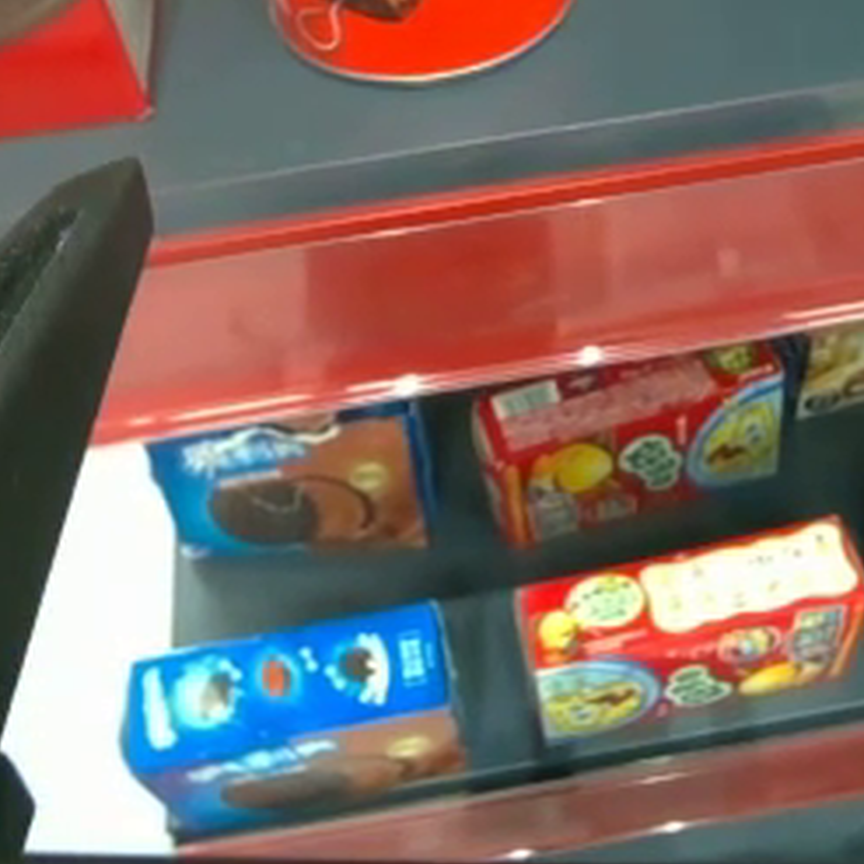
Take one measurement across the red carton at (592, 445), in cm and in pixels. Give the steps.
True size ≈ 14.1 cm
Endpoints: (484, 475), (781, 394)
Size in pixels = √((781 − 484)² + (475 − 394)²) = 308 px
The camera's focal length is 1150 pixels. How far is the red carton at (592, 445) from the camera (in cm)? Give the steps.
Depth = focal length × true size ÷ size in pixels = 1150 × 14.1 ÷ 308 = 52.6 cm
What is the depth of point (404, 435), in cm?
51.3
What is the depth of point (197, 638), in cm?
53.8
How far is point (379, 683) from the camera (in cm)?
45.2
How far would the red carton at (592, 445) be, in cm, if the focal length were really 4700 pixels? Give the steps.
Depth = focal length × true size ÷ size in pixels = 4700 × 14.1 ÷ 308 = 215.2 cm
